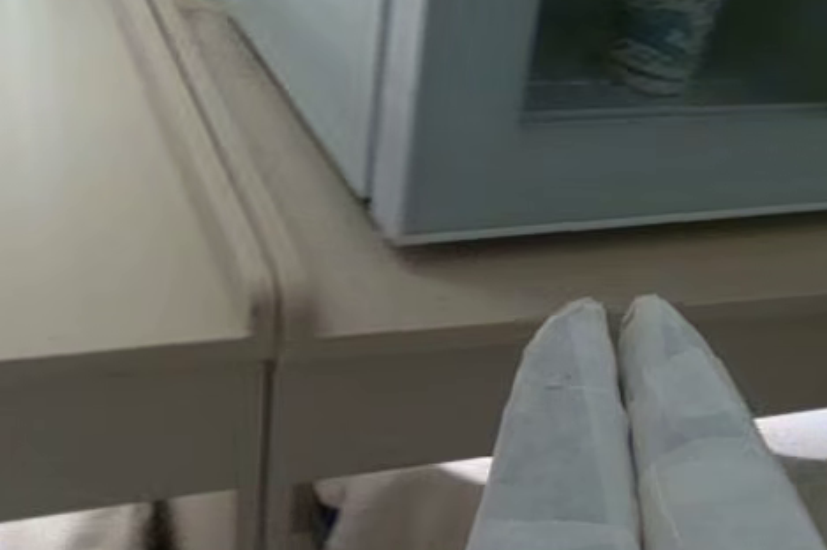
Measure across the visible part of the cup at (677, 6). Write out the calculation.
True span ≈ 6.0 cm
Opposite edges: (620, 1), (718, 10)
Span in the image = √((718 - 620)² + (10 - 1)²) = 98 px
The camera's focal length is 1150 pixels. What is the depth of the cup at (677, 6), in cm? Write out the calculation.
Depth = focal length × true span / span in the image = 1150 × 6.0 / 98 = 70.4 cm
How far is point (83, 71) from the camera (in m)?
0.768
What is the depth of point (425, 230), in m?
0.624
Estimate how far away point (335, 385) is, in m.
0.598
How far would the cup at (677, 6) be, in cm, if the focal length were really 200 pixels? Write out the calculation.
Depth = focal length × true span / span in the image = 200 × 6.0 / 98 = 12.2 cm
